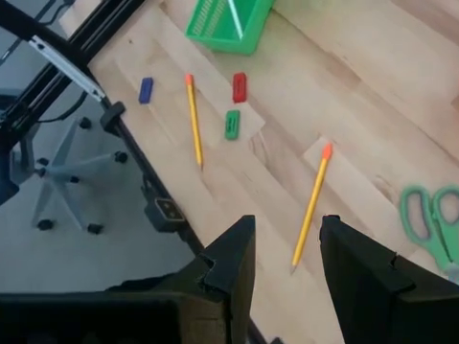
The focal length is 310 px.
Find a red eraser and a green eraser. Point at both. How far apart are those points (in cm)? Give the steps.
Red eraser: at (240, 80), depth ≈ 50.6 cm
Green eraser: at (231, 133), depth ≈ 48.9 cm
Difference across the image ≈ 9.1 cm
Depth difference = 50.6 - 48.9 = 1.7 cm
Straight-line distance = √(difference across the image² + depth difference²) = √(9.1² + 1.7²) = 9.3 cm
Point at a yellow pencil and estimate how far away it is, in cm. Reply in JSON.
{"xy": [327, 152], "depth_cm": 42.9}
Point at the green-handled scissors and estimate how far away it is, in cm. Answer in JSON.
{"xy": [440, 242], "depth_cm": 35.5}
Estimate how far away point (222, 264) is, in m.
0.069
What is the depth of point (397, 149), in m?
0.400
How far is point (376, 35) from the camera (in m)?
0.444
